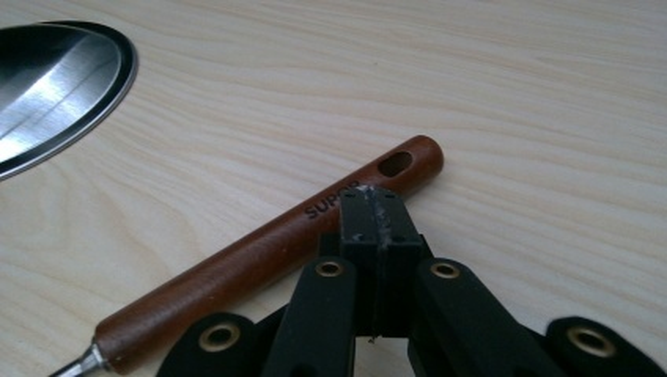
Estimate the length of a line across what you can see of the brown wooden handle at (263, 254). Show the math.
Physical size ≈ 12.6 cm
Opposite edges: (103, 354), (438, 146)
Size in pixels = √((438 − 103)² + (354 − 146)²) = 394 px
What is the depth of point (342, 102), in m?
0.17
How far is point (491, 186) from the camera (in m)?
0.14
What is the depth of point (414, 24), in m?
0.21
